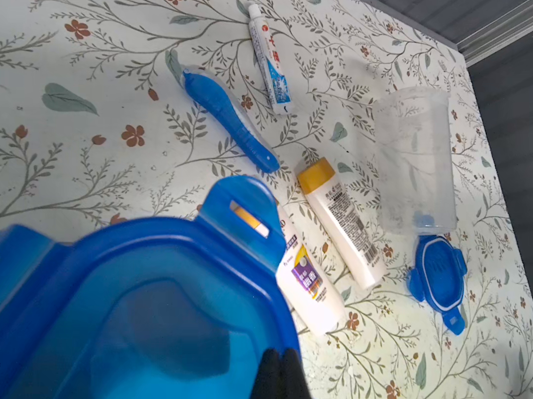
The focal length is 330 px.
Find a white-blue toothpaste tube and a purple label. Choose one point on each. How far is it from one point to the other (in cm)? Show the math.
White-blue toothpaste tube: at (270, 61), depth ~ 31.6 cm
Purple label: at (308, 286), depth ~ 25.8 cm
Difference across the image ~ 18.5 cm
Depth difference = 31.6 - 25.8 = 5.8 cm
Total distance = sqrt(difference across the image**2 + depth difference**2) = sqrt(18.5**2 + 5.8**2) = 19.4 cm
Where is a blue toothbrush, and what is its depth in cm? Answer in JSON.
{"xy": [232, 122], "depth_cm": 27.4}
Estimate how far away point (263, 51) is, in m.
0.316
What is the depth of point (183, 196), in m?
0.246
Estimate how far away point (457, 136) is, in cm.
52.9
